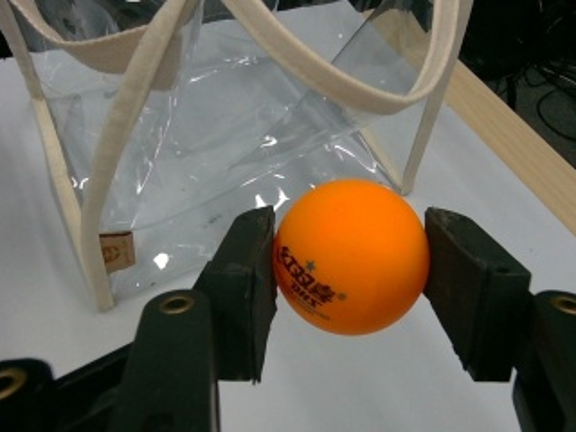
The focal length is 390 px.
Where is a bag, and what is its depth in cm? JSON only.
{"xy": [213, 103], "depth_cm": 36.0}
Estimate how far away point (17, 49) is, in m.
0.281
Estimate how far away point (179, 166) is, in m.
0.315
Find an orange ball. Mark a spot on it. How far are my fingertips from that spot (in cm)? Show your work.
Where the fingertips would meet: at (348, 245), depth ≈ 11.2 cm
Orange ball: at (351, 251), depth ≈ 7.4 cm
Ahead = object depth − fingertip depth = 7.4 − 11.2 = -3.8 cm
Right of the fingertips ≈ -0.2 cm
Down from the fingertips ≈ -0.2 cm
Distance = √(ahead² + right² + down²) = √((-3.8)² + (-0.2)² + (-0.2)²) = 3.8 cm
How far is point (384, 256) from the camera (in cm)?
7.4
